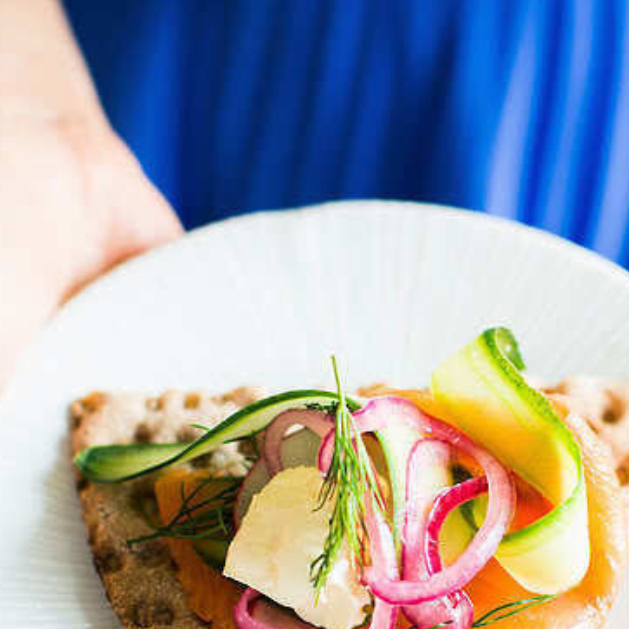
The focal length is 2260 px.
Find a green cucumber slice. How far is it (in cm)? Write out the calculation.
Position in the image: (525, 453)
Opposite edges: (477, 337), (574, 584)
Size in the image = √((574 - 477)² + (584 - 337)²) = 265 px
Real size ≈ 5.5 cm
Distance = focal length × real size / size in the image = 2260 × 5.5 / 265 = 46.9 cm
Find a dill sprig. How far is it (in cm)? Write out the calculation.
Position in the image: (345, 491)
Opposite edges: (321, 596), (333, 354)
Size in the image = √((333 - 321)² + (596 - 354)²) = 242 px
Real size ≈ 4.8 cm
Distance = focal length × real size / size in the image = 2260 × 4.8 / 242 = 44.8 cm
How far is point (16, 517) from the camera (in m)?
0.475
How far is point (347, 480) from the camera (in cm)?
44.4
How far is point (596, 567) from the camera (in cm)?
47.1
